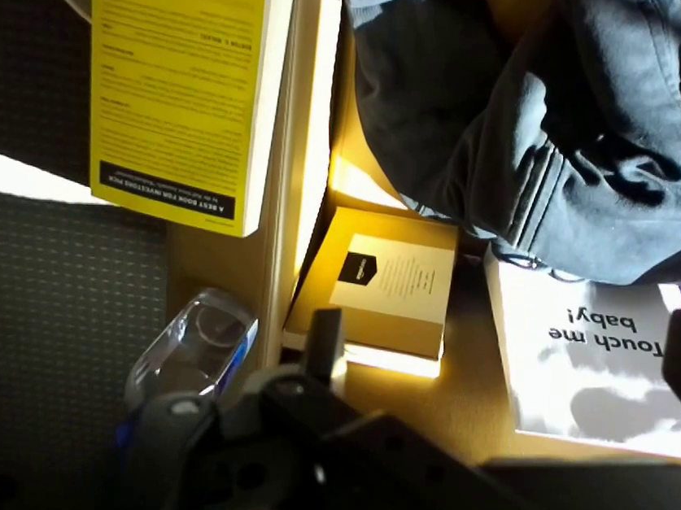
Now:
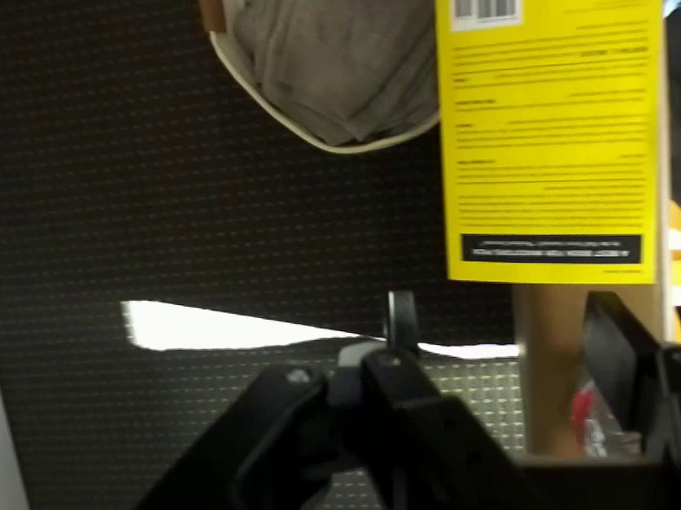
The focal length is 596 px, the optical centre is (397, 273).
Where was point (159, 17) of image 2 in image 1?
out of view
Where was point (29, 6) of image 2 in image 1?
out of view
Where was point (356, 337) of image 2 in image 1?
hidden
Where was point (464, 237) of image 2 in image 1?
[102, 164]
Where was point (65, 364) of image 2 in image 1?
out of view
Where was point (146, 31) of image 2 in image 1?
out of view
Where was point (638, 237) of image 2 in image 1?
[232, 199]
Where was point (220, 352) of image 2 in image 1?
[3, 192]
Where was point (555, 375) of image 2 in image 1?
[181, 291]
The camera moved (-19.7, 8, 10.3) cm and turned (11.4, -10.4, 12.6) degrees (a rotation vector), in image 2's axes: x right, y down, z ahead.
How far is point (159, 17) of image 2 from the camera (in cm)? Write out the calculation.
Same point in image 1: out of view, so can't triangulate
Depth by eye ≈ 112.8 cm
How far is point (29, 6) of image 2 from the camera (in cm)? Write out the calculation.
Same point in image 1: out of view, so can't triangulate
Depth by eye ≈ 116.3 cm
